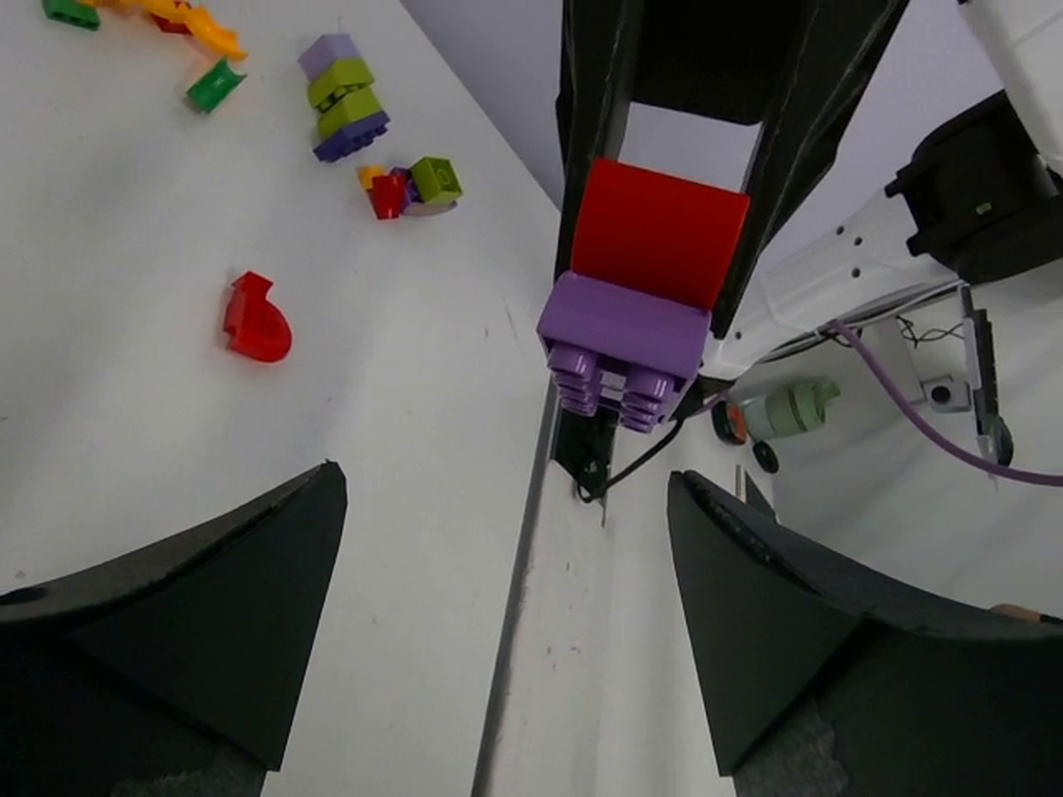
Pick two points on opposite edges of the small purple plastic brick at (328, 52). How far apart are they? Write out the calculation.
Real size ≈ 4.1 cm
Edge pixels: (302, 66), (351, 41)
Size in the image = √((351 - 302)² + (66 - 41)²) = 55 px
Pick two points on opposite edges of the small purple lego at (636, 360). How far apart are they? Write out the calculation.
Real size ≈ 3.0 cm
Edge pixels: (538, 332), (693, 377)
Size in the image = √((693 - 538)² + (377 - 332)²) = 161 px
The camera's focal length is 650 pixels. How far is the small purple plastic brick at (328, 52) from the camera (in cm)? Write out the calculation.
Distance from the camera = focal length · real size / size in the image = 650 · 4.1 / 55 = 48.5 cm
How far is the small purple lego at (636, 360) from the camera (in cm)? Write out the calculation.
Distance from the camera = focal length · real size / size in the image = 650 · 3.0 / 161 = 12.1 cm
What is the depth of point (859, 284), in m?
0.459
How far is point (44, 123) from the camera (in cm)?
31.4
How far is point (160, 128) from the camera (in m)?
0.366
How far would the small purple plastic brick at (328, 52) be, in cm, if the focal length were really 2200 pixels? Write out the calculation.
Distance from the camera = focal length · real size / size in the image = 2200 · 4.1 / 55 = 164.0 cm
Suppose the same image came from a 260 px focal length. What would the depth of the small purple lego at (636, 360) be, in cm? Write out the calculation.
Distance from the camera = focal length · real size / size in the image = 260 · 3.0 / 161 = 4.8 cm
